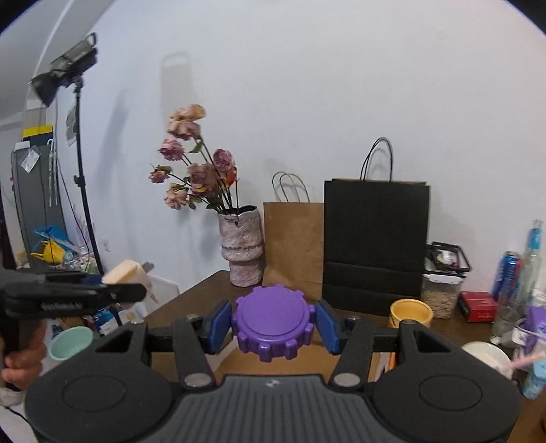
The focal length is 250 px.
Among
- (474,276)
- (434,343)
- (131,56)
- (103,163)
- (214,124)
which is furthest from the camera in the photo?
(103,163)

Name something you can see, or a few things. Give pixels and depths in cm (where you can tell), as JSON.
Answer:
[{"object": "charger", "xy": [126, 273], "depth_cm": 21.6}, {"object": "purple toothed round lid", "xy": [275, 322], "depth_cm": 12.7}, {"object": "box", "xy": [300, 361]}]

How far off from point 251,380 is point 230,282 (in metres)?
0.810

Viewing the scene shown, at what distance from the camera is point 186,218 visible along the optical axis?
1.003 meters

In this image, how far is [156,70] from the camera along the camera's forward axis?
2.766 ft

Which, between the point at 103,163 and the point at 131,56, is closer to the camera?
the point at 131,56

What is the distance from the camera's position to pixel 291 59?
1.937 ft

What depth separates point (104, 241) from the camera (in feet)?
5.019

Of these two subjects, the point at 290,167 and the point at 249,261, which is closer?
the point at 290,167

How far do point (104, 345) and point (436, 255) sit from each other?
2.034 ft

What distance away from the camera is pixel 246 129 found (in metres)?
0.742

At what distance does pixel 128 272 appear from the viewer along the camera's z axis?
218 mm

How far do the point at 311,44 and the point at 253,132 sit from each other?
0.335 metres

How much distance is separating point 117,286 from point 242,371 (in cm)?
34.9

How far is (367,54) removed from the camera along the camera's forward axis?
491mm

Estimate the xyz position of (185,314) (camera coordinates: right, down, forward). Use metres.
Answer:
(-0.249, 0.192, 0.664)

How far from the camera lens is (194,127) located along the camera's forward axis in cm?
48.6

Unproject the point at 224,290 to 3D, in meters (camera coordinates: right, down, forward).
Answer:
(-0.162, 0.141, 0.794)
